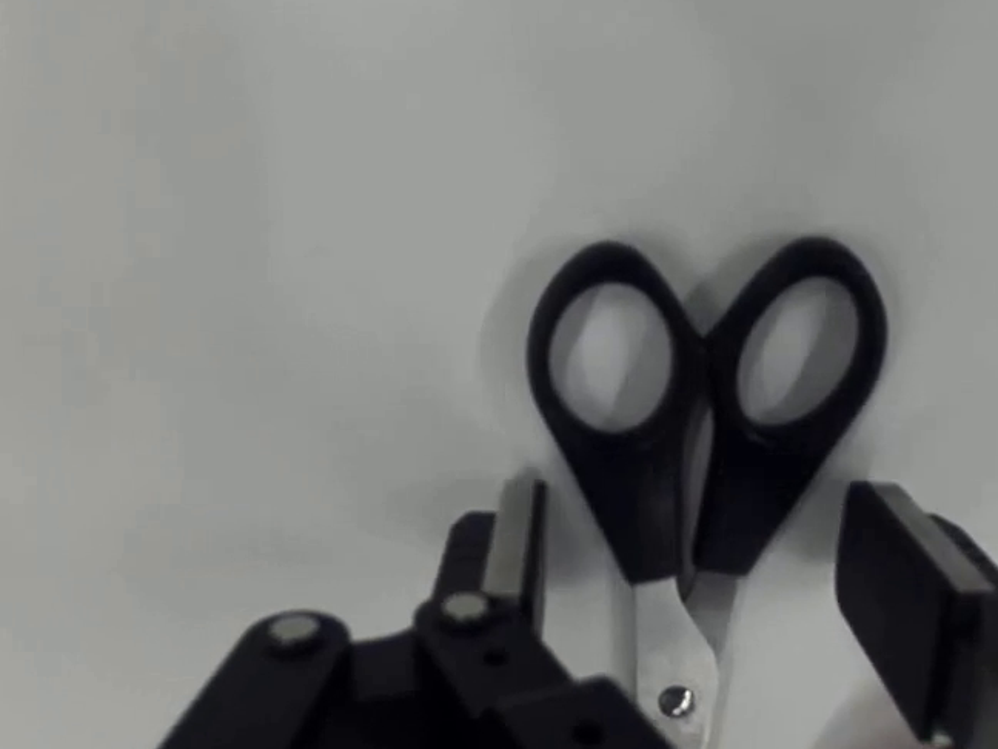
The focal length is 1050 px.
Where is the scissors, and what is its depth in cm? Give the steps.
Location: (632, 466)
Edge pixels: (536, 404), (789, 514)
Span in pixels = √((789 − 536)² + (514 − 404)²) = 276 px
Physical span ≈ 4.3 cm
Depth = focal length × physical span / span in pixels = 1050 × 4.3 / 276 = 16.4 cm
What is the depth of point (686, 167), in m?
0.144
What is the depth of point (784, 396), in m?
0.158
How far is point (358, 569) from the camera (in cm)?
16.5
